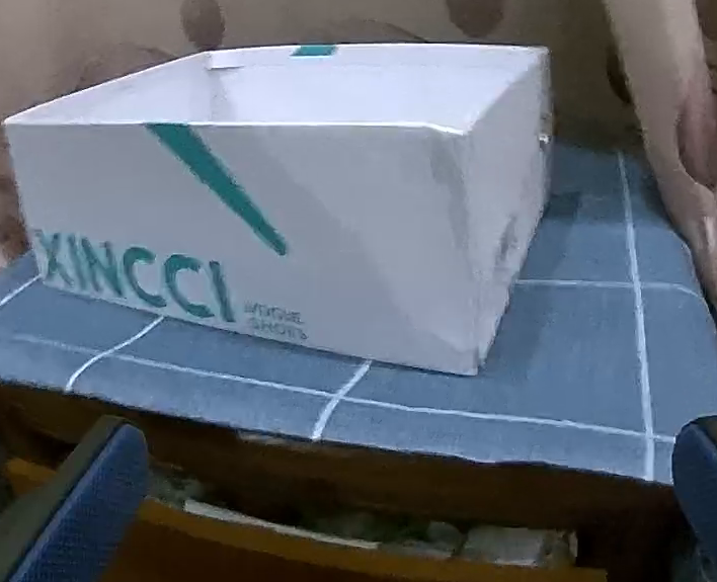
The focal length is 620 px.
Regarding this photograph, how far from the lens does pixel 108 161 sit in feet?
0.975

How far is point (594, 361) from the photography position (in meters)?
0.268

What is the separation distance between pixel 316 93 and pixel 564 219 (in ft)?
0.710

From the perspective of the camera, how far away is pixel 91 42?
0.620 meters

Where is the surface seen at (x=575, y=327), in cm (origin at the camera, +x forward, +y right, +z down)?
(29.5, 10.7, 1.9)

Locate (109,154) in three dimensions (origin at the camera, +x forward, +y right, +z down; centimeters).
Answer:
(29.4, -12.8, -6.7)

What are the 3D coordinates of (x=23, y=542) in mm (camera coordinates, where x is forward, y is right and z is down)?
(74, -47, 36)

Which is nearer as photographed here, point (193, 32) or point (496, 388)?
point (496, 388)

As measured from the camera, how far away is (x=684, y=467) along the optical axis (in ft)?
0.329

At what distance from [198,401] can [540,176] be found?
0.257 m

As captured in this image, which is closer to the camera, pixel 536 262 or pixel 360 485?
pixel 360 485

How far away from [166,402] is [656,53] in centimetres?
33.3

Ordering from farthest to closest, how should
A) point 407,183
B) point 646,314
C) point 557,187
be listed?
1. point 557,187
2. point 646,314
3. point 407,183

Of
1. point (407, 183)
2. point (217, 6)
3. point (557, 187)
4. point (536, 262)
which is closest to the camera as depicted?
point (407, 183)

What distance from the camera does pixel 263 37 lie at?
59.9 centimetres

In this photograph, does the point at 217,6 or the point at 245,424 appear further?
the point at 217,6

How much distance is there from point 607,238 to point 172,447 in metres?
0.283

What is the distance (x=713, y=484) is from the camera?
0.088 m

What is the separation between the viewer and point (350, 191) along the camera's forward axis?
0.248m

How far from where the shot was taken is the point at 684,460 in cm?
10.1

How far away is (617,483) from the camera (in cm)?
20.6

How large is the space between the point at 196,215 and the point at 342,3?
13.94 inches

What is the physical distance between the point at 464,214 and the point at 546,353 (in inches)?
3.39
